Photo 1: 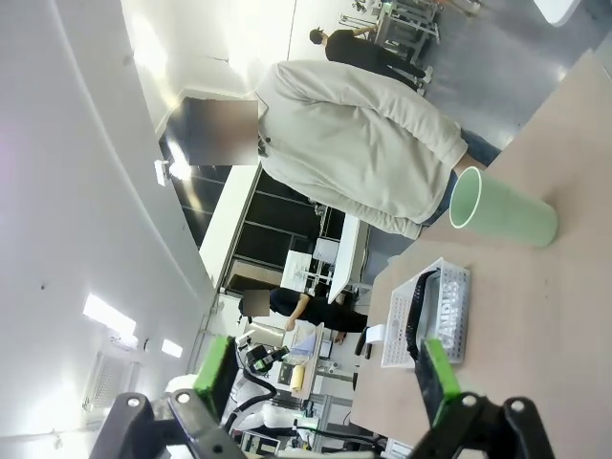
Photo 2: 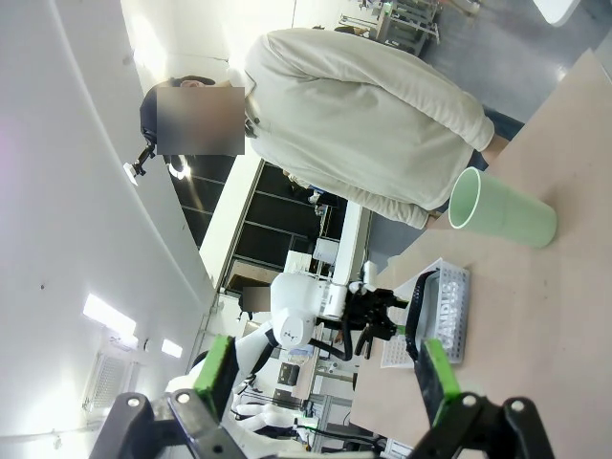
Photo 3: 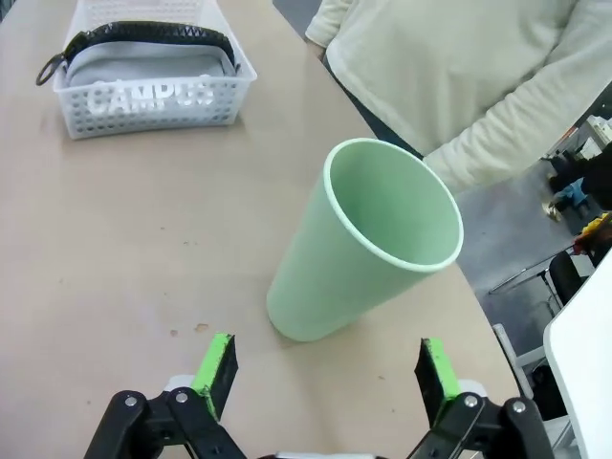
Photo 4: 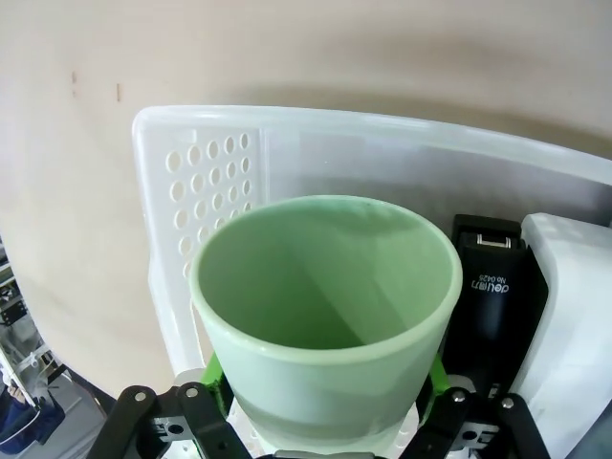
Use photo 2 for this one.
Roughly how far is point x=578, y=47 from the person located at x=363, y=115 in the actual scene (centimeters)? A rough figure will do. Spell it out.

one hundred forty-one centimetres

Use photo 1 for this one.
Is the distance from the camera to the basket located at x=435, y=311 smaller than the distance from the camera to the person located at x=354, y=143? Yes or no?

yes

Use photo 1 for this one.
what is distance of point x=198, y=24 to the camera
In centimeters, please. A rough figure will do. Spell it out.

three hundred fifty-one centimetres

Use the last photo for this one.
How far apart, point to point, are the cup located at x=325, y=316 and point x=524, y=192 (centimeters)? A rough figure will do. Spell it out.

eleven centimetres

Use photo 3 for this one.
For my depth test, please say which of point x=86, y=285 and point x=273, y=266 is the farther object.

point x=273, y=266

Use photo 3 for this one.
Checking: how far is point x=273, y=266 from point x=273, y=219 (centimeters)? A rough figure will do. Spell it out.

five centimetres

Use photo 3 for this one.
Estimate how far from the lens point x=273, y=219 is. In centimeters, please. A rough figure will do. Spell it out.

thirty-four centimetres

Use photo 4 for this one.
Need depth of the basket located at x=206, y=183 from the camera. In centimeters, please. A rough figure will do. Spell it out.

fifteen centimetres

